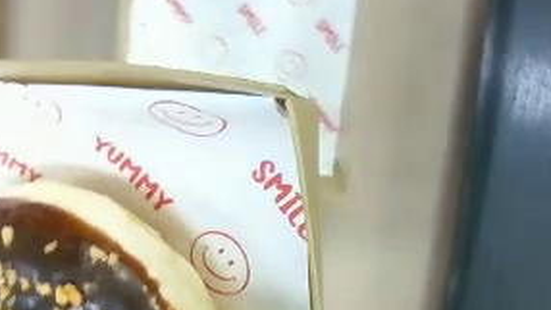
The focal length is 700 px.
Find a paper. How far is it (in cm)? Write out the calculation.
Location: (251, 8)
Endpoints: (130, 34), (348, 62)
Span in pixels = √((348 - 130)² + (62 - 34)²) = 220 px
Physical span ≈ 12.6 cm
Distance = focal length × physical span / span in pixels = 700 × 12.6 / 220 = 40.1 cm
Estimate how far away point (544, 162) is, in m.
0.39
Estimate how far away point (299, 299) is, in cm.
14.8
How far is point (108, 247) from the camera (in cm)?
14.2
